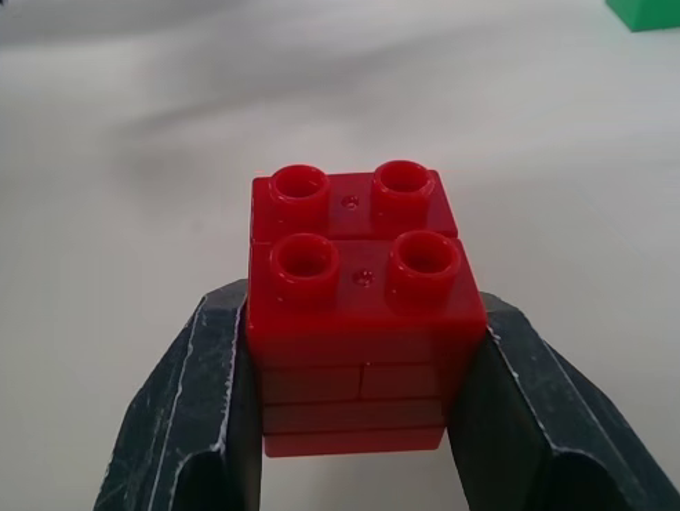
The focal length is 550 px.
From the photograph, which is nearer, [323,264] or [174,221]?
[323,264]

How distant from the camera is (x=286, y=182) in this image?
0.277ft

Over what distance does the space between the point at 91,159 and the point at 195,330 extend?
0.517 feet

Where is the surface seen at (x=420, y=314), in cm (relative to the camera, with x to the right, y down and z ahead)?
(1.0, 0.7, 7.1)

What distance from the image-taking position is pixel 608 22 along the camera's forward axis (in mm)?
242

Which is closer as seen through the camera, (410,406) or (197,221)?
(410,406)

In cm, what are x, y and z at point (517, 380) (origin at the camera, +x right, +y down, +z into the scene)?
(2.1, 1.5, 6.6)

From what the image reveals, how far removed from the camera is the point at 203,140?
0.203 metres

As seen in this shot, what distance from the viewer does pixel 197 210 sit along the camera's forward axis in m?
0.176

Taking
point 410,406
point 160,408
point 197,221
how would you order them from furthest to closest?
point 197,221
point 410,406
point 160,408

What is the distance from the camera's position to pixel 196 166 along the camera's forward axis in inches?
7.59

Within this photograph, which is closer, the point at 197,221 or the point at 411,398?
the point at 411,398

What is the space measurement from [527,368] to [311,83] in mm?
180

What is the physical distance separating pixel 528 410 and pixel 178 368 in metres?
0.041

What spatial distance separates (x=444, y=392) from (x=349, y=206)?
1.23 inches

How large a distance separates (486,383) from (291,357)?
2.5 centimetres

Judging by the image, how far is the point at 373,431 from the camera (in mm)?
87

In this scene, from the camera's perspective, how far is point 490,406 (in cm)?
7.1

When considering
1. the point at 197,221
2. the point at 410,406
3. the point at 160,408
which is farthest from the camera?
the point at 197,221

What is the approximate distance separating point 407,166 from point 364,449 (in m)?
0.046

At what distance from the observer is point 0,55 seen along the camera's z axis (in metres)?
0.274

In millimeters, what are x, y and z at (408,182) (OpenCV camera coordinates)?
(11, -11, 85)

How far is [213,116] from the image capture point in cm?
21.3
